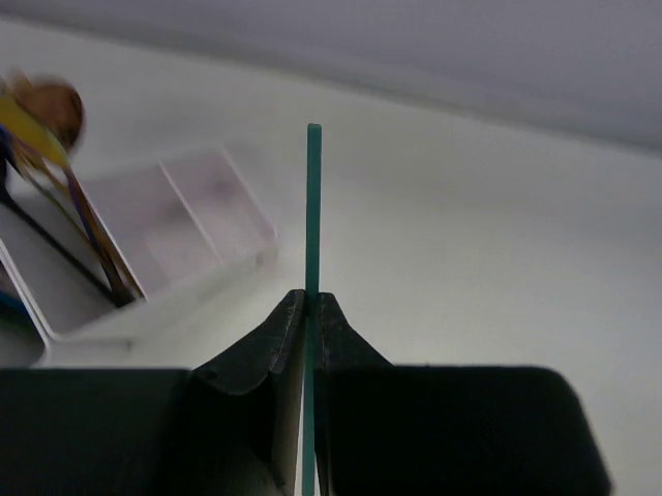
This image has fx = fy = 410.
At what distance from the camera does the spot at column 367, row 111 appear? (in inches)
16 in

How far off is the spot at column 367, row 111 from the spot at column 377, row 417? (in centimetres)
40 cm

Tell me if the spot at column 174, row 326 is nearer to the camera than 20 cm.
No

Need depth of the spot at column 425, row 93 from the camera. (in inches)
16 in

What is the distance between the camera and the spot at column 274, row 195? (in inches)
15 in

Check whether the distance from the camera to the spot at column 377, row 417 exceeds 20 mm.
Yes

